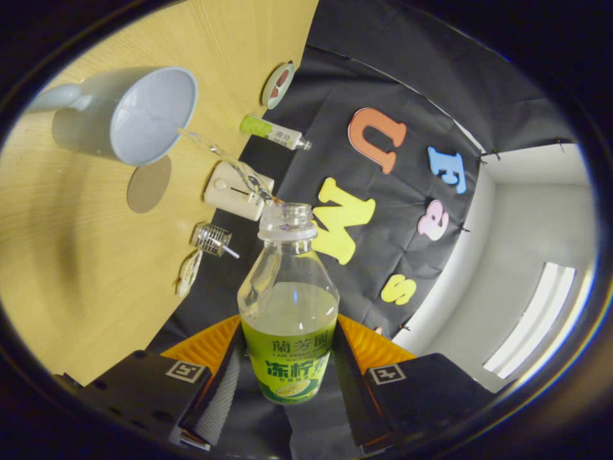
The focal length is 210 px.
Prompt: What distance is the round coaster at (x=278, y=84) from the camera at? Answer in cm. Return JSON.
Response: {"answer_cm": 51.7}

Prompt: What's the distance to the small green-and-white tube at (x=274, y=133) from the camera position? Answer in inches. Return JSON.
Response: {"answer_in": 19.2}

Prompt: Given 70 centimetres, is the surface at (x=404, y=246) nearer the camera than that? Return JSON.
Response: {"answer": false}

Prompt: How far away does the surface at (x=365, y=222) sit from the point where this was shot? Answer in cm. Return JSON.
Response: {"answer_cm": 92.5}

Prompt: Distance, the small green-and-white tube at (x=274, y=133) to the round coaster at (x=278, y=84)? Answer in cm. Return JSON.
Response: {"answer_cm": 26.8}

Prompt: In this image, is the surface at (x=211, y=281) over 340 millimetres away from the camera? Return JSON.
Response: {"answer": true}

